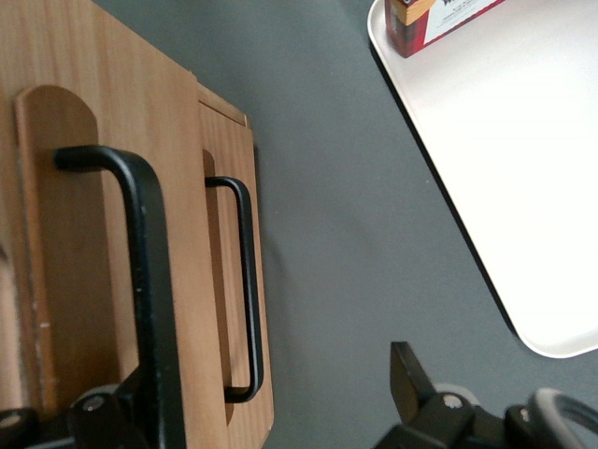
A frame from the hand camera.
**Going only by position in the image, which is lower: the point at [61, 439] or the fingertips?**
the point at [61, 439]

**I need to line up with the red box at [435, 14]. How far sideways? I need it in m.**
right: 0.115 m

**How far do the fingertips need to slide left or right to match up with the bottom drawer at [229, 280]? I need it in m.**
left: 0.052 m

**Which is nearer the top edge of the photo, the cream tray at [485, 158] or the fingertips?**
the cream tray at [485, 158]

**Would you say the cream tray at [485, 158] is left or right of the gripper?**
right

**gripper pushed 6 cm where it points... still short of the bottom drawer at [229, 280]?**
yes

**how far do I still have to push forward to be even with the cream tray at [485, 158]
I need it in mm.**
197 mm

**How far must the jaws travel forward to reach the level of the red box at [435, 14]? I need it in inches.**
6.3 in

